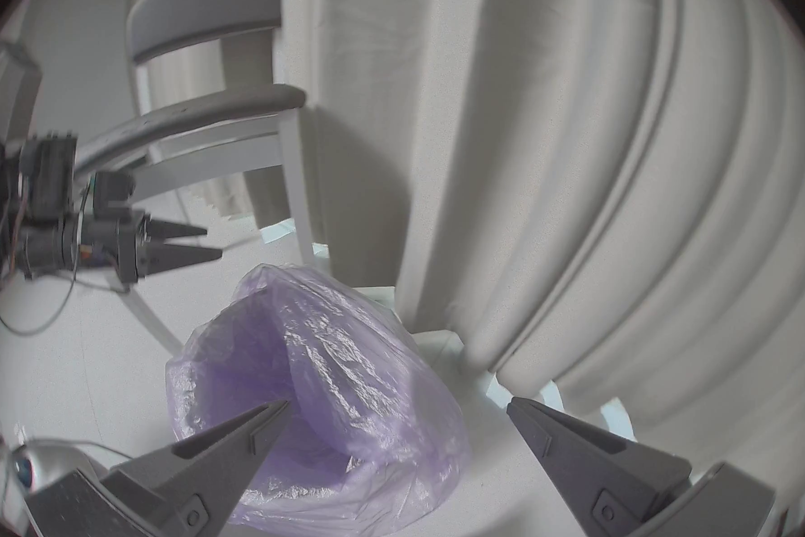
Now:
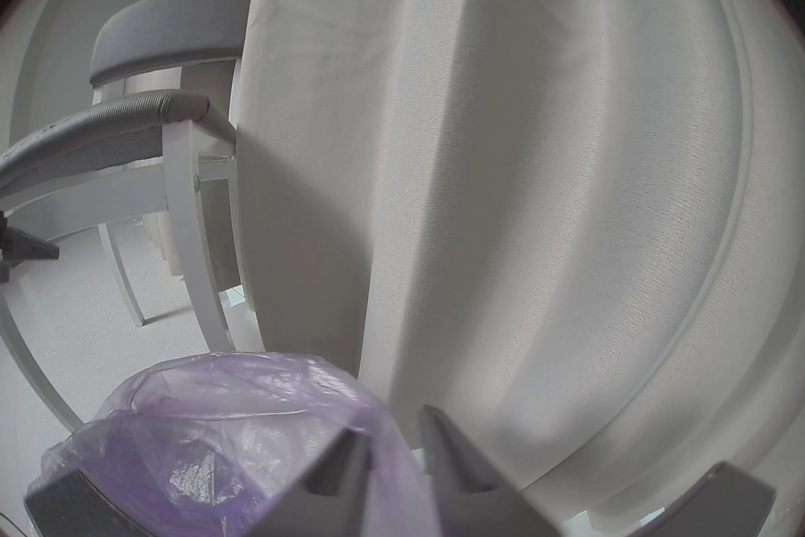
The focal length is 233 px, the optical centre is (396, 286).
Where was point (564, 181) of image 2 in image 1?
[527, 154]
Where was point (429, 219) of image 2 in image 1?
[451, 174]
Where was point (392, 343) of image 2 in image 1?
[428, 243]
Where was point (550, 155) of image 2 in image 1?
[521, 138]
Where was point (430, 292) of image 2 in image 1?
[450, 212]
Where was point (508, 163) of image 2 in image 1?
[495, 143]
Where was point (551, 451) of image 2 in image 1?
[521, 313]
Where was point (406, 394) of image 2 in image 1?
[434, 279]
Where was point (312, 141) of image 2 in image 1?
[371, 114]
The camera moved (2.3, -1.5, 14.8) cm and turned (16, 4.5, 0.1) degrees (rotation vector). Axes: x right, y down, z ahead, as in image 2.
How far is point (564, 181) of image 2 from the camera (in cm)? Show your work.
Match in image 1: (527, 154)
Lens distortion: too large to triangulate
Depth ~ 12.3 cm
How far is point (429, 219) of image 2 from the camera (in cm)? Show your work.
Match in image 1: (451, 174)
Lens distortion: too large to triangulate
Depth ~ 13.6 cm
